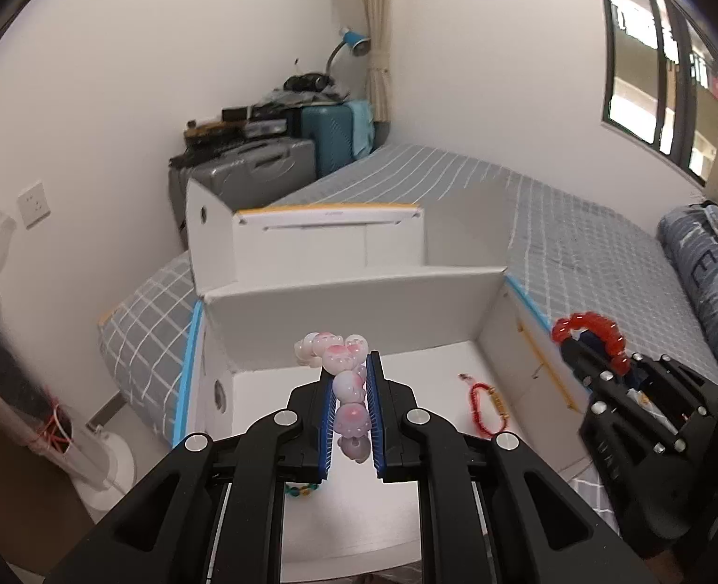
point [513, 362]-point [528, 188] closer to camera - Point [513, 362].
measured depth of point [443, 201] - 46.3 centimetres.
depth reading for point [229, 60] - 67.4 centimetres.
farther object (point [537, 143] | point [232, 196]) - Point [537, 143].
